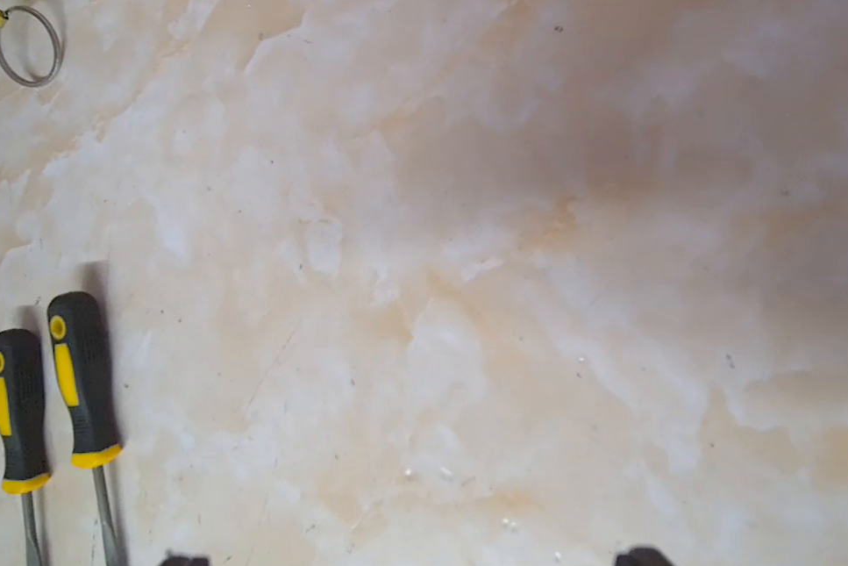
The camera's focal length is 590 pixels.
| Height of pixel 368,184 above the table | 0.0 cm |
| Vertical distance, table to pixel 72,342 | 1.6 cm |
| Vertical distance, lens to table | 16.5 cm |
